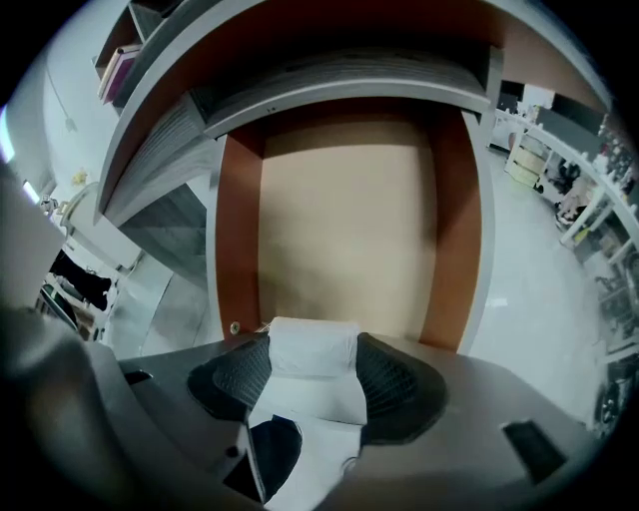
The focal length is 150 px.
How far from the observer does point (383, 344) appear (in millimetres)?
70

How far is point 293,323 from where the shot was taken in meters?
0.096

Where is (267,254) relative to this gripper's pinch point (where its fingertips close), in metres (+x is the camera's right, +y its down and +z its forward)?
(-0.041, -0.057, 0.033)

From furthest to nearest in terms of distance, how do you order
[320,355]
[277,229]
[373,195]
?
[277,229], [373,195], [320,355]

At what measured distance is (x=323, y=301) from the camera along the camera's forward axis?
13.2cm

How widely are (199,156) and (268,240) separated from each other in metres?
0.099

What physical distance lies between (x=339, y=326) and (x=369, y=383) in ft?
0.129

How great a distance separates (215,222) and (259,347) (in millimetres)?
85

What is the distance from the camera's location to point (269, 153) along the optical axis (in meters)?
0.127

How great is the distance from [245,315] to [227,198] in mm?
100

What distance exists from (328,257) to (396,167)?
0.095 meters

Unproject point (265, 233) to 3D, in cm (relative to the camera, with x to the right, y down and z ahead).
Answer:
(-5.0, -2.4, 13.8)

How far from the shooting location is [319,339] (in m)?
0.088

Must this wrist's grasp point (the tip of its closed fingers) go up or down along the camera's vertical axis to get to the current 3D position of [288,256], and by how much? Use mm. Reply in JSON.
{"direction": "up", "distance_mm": 54}

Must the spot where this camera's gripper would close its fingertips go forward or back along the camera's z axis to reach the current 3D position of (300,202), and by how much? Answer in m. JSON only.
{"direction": "forward", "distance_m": 0.020}

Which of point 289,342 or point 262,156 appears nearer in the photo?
point 289,342

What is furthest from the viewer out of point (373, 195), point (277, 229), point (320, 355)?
point (277, 229)

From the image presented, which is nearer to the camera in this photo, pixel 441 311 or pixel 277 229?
pixel 441 311

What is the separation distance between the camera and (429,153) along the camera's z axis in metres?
0.096

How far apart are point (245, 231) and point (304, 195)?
0.059 m

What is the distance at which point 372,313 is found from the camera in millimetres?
123

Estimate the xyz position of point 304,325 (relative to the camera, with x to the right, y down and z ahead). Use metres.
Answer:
(-0.009, 0.045, 0.094)

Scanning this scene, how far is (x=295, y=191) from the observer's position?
126mm

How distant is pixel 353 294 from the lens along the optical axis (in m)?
0.125

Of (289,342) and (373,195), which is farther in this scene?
(373,195)

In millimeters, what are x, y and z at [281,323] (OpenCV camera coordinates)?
(-25, 44, 95)

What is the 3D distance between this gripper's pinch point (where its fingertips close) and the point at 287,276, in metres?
0.052
